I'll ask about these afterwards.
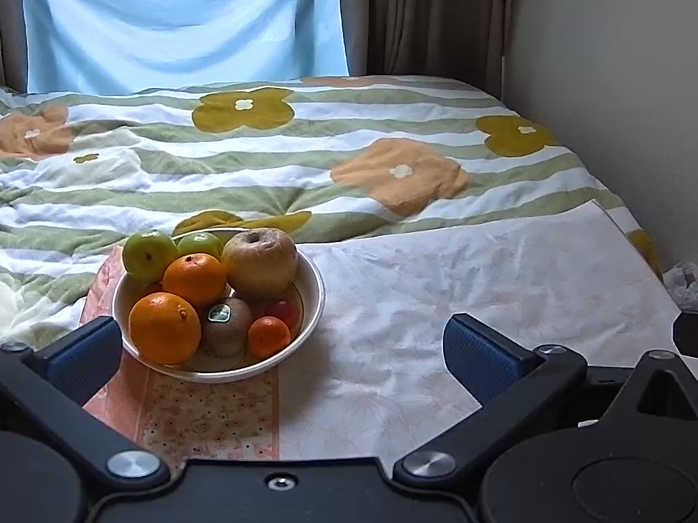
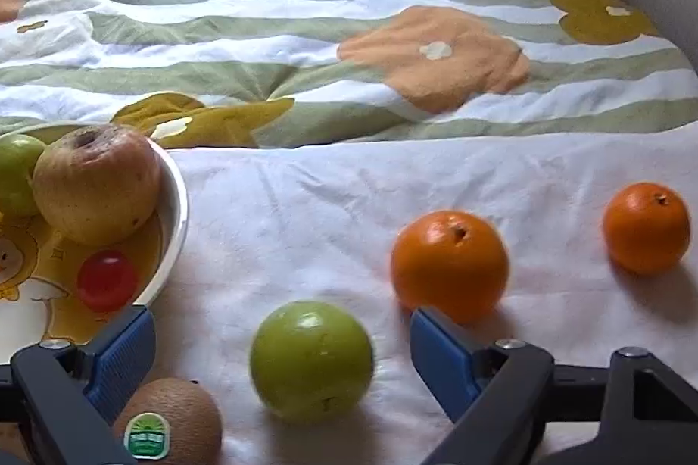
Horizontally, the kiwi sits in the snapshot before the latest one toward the left.
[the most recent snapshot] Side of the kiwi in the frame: left.
